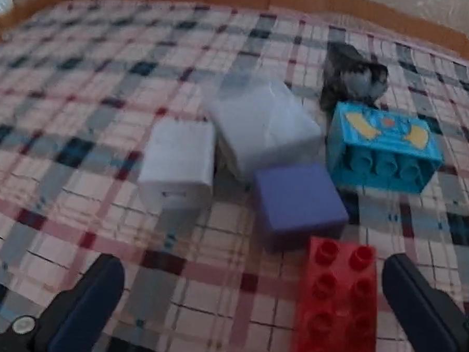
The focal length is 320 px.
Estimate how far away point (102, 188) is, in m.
0.166
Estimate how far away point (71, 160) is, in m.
0.178
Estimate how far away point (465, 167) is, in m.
0.206
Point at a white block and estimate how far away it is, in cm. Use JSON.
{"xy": [179, 157], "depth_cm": 16.0}
